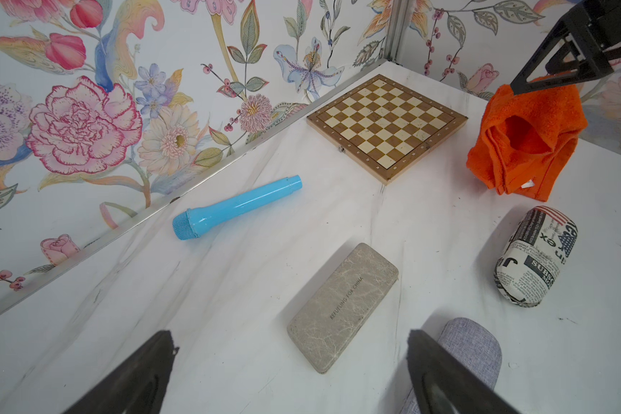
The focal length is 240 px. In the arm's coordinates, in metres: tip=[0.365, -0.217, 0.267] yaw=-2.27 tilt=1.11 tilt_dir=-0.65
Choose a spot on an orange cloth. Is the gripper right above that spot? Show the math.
Orange cloth: at (533, 125)
Spot straight below the gripper: (313, 382)
Error right in the image ≈ 0.321 m
Error up in the image ≈ 0.265 m
Image right, in the arm's axes = (cos(yaw), sin(yaw)) = (cos(-2.27), sin(-2.27)) = (-0.644, -0.765)
Image up, in the arm's axes = (-sin(yaw), cos(yaw)) = (0.765, -0.644)
Move = error right · image right + error up · image up = 0.321 · (-0.644, -0.765) + 0.265 · (0.765, -0.644) = (-0.004, -0.416) m
Goal = tip + move = (0.365, -0.217) + (-0.004, -0.416) = (0.361, -0.633) m
Length of the move = √((-0.004)² + (-0.416)²) = 0.416 m
Lined up (within 0.02 m)? 0.416 ≥ 0.02, so no
